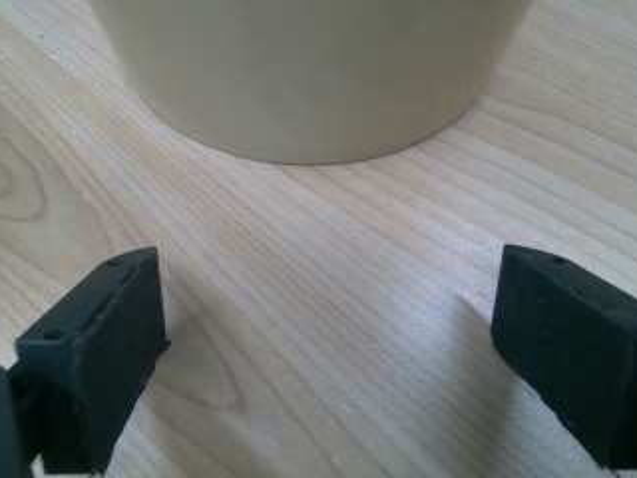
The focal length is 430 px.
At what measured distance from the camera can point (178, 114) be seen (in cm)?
12.2

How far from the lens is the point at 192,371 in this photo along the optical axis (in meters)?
0.097

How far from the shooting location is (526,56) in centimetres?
15.5

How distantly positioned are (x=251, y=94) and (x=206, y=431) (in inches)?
3.06

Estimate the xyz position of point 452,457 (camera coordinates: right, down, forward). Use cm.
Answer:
(2.8, 4.6, 9.2)

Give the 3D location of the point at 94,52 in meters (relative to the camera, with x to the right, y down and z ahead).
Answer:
(-0.079, -0.066, 0.148)

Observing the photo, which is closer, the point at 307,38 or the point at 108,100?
the point at 307,38

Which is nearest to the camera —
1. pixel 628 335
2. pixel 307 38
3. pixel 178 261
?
pixel 628 335

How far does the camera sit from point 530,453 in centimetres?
9.4

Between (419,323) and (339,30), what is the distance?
0.068 meters

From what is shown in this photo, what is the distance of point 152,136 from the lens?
13.0cm

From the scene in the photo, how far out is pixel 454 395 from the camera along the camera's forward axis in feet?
0.323

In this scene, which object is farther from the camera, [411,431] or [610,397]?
[411,431]

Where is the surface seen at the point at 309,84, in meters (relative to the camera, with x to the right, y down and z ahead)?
(-0.002, -0.036, 0.100)

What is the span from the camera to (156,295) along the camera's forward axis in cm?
8.2

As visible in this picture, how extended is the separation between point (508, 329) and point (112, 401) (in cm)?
7.2

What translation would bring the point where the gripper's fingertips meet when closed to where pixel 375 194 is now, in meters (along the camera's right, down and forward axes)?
(0.015, -0.019, 0.011)

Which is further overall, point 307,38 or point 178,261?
point 178,261

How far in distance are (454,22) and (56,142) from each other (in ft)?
0.379

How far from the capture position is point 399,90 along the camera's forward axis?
0.355ft

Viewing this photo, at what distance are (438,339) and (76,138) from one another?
0.391ft

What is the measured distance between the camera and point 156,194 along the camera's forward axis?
0.120 m

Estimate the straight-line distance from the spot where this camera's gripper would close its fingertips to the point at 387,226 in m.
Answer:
0.021

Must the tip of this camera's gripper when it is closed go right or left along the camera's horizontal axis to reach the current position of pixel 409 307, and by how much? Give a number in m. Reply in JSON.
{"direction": "right", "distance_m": 0.021}

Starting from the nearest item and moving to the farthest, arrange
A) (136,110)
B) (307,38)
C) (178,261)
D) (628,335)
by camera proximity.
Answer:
(628,335), (307,38), (178,261), (136,110)

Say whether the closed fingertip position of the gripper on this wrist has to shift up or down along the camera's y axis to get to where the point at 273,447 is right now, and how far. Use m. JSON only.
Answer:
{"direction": "down", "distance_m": 0.038}

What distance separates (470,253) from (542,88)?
0.234 feet
